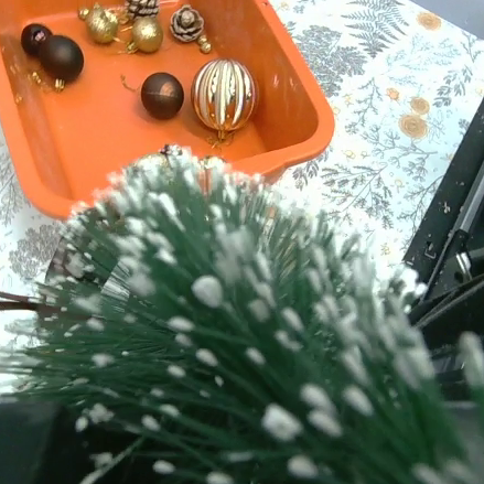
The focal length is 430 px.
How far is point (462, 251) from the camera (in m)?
0.483
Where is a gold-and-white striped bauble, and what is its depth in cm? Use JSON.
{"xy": [224, 92], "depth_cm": 44.0}
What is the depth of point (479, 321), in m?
0.145
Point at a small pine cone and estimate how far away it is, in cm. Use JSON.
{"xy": [186, 25], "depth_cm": 52.6}
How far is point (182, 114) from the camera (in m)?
0.503
